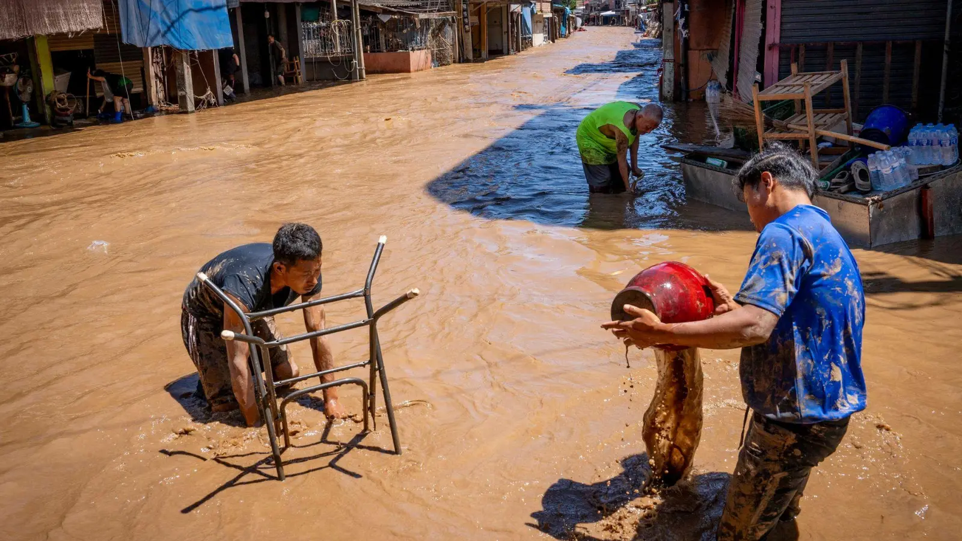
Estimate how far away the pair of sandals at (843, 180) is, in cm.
681.2
